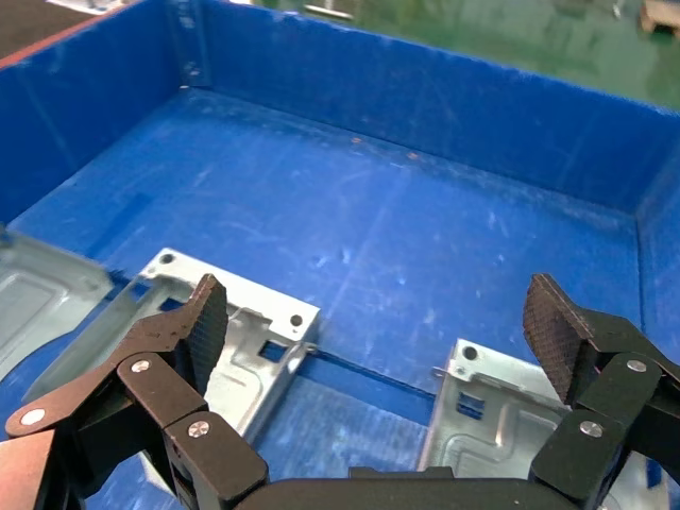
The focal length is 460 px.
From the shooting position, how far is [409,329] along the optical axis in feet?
1.036

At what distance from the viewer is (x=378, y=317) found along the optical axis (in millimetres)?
321

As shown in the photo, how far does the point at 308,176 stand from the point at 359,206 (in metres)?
0.057

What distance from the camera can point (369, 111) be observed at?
444 mm

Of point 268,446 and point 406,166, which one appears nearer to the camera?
point 268,446

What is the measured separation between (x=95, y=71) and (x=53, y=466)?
379 millimetres

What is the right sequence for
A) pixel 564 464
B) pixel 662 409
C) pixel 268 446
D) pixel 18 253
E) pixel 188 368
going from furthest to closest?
1. pixel 18 253
2. pixel 268 446
3. pixel 188 368
4. pixel 662 409
5. pixel 564 464

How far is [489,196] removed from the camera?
42.0 centimetres

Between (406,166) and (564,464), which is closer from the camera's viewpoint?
(564,464)

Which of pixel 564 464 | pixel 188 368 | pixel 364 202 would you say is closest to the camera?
pixel 564 464

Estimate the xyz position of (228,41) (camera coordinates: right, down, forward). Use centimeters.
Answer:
(-10.6, -20.3, 44.2)

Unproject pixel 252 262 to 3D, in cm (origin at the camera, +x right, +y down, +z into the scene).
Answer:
(-6.6, 0.6, 34.7)

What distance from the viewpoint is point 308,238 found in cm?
36.9

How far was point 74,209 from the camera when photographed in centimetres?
36.9

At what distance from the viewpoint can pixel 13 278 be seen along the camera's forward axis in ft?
0.997

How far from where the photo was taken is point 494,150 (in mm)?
426

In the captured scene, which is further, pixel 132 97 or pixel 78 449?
pixel 132 97

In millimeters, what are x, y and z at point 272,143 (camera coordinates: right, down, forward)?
(-65, -107, 447)

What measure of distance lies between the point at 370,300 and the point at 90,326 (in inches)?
7.07

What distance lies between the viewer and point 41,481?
2.85 inches

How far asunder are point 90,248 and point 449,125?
12.53 inches

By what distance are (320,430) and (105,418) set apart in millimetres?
187

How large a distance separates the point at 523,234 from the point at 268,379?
246 millimetres
